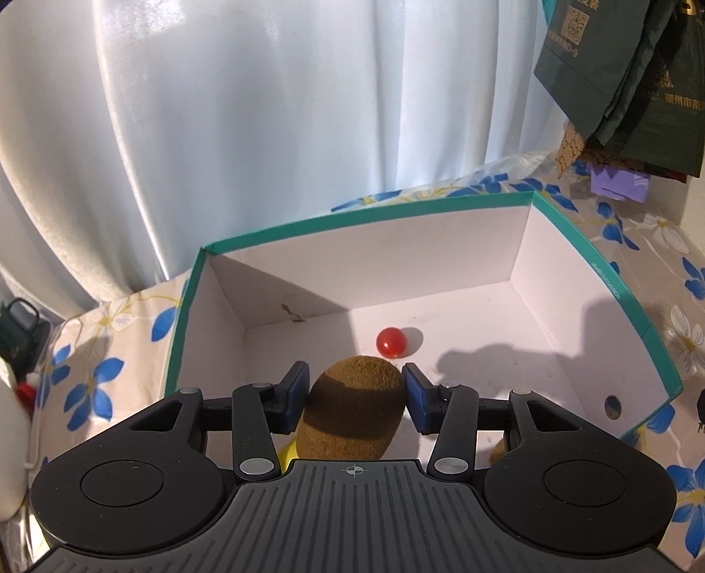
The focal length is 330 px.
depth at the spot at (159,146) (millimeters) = 272
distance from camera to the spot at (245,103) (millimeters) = 298
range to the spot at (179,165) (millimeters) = 301
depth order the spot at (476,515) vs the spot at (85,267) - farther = spot at (85,267)
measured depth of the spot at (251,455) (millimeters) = 64
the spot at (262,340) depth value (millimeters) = 301
